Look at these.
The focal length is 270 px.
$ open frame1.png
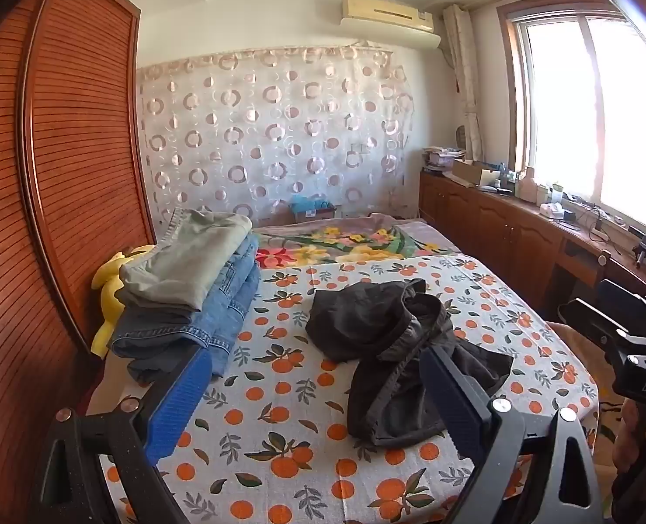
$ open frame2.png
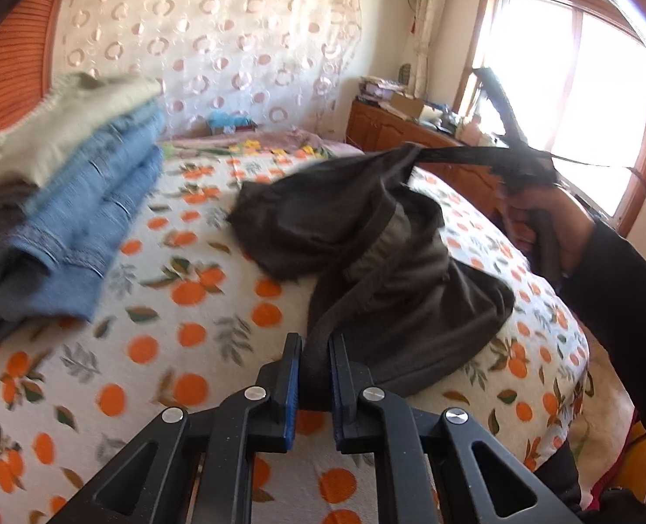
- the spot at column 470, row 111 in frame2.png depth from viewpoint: 1584 millimeters
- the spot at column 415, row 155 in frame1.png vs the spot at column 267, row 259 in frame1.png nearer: the spot at column 267, row 259 in frame1.png
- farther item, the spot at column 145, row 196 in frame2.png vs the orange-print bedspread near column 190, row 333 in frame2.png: the spot at column 145, row 196 in frame2.png
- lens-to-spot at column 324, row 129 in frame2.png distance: 2048 millimeters
